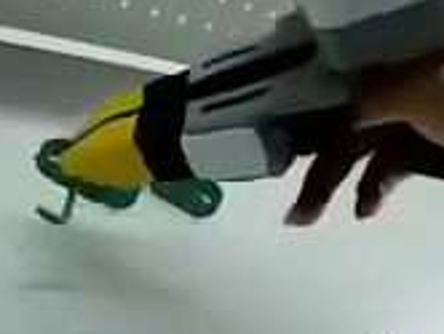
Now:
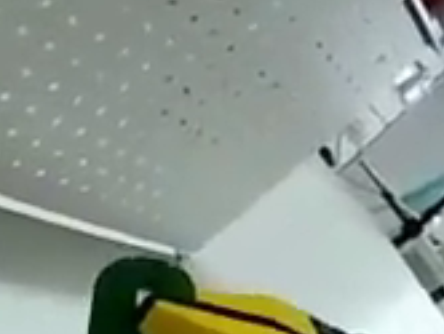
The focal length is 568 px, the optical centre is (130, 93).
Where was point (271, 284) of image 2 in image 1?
out of view
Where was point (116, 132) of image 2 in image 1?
out of view
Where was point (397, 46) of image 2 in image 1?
out of view
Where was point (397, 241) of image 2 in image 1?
out of view
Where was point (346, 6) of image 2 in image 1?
out of view
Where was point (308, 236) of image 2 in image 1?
out of view
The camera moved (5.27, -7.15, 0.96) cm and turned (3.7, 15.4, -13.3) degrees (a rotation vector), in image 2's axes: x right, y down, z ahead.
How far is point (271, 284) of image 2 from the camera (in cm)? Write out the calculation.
Match in image 1: out of view, so can't triangulate
Depth ~ 78.0 cm
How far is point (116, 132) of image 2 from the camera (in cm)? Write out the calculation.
Match in image 1: out of view, so can't triangulate
Depth ~ 47.0 cm
